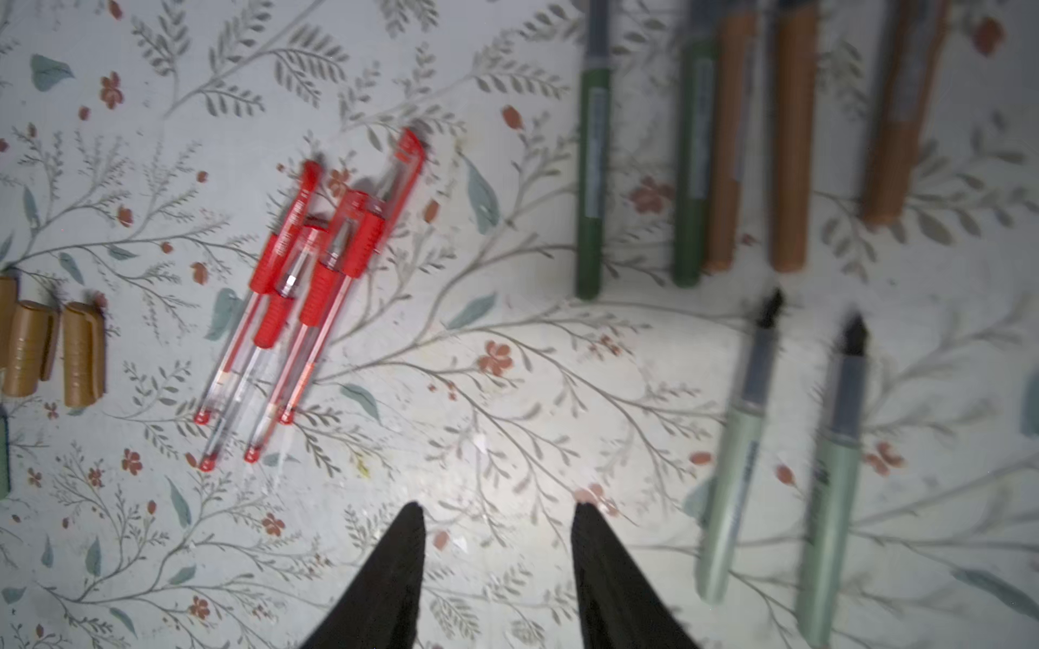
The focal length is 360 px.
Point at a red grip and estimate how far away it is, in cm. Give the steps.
Location: (279, 305)
Endpoints: (263, 348), (283, 297)
Size in pixels = sqrt((283 - 263)**2 + (348 - 297)**2) = 55 px
Actual size ~ 2.8 cm
Distance from the camera = focal length * actual size / size in pixels = 360 * 2.8 / 55 = 18.3 cm
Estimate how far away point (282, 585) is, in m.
0.21
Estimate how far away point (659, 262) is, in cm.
14.6
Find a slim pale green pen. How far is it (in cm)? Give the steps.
Location: (744, 420)
Endpoints: (705, 601), (773, 295)
Size in pixels = sqrt((773 - 705)**2 + (601 - 295)**2) = 313 px
Actual size ~ 12.5 cm
Distance from the camera = focal length * actual size / size in pixels = 360 * 12.5 / 313 = 14.4 cm
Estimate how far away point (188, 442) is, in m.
0.21
